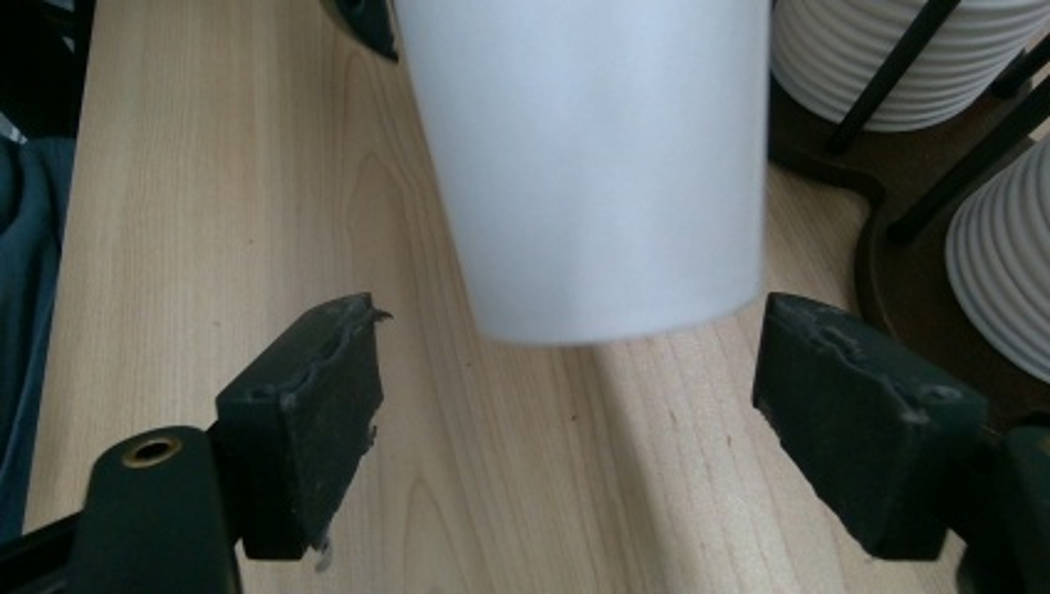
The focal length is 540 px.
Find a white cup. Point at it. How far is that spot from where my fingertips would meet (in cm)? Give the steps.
Where the fingertips would meet: at (566, 328), depth ≈ 11.2 cm
White cup: at (593, 100), depth ≈ 7.4 cm
Forward = object depth − fingertip depth = 7.4 − 11.2 = -3.8 cm
Right of the fingertips ≈ 0.1 cm
Down from the fingertips ≈ -3.4 cm
Distance = √(forward² + right² + down²) = √((-3.8)² + 0.1² + (-3.4)²) = 5.1 cm
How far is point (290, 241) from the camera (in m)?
0.203
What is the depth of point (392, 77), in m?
0.232
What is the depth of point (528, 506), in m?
0.158
